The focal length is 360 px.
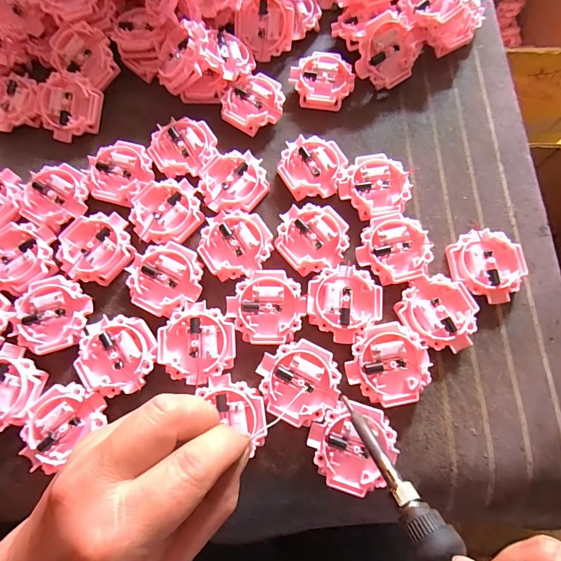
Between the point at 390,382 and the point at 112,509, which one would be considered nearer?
the point at 112,509

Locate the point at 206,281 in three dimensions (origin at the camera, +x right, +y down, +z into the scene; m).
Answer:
(-0.055, 0.001, 0.265)

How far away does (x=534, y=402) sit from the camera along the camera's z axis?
0.243 metres

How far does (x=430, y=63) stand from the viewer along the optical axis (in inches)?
13.04

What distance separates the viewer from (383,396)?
0.236 metres

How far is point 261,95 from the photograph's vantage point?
0.996ft

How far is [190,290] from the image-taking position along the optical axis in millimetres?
260

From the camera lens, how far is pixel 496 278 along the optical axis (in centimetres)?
25.6

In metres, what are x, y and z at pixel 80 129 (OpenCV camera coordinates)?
(-0.168, -0.127, 0.303)

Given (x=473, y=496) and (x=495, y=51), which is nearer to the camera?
(x=473, y=496)

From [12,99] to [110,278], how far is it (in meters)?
0.190

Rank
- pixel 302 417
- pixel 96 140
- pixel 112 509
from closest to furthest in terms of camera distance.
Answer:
1. pixel 112 509
2. pixel 302 417
3. pixel 96 140

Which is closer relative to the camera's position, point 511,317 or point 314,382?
point 314,382

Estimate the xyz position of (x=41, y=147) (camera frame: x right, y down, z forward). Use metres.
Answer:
(-0.208, -0.116, 0.313)

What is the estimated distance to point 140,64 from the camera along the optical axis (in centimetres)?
31.7

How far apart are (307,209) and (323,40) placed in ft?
0.612

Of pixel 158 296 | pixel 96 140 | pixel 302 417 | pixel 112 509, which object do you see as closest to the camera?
pixel 112 509

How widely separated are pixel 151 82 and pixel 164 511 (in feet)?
1.095

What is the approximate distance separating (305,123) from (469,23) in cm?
17.1

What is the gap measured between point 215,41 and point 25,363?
295mm

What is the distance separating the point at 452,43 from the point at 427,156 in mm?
113

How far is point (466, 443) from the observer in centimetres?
23.6

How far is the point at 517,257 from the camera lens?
0.859 ft
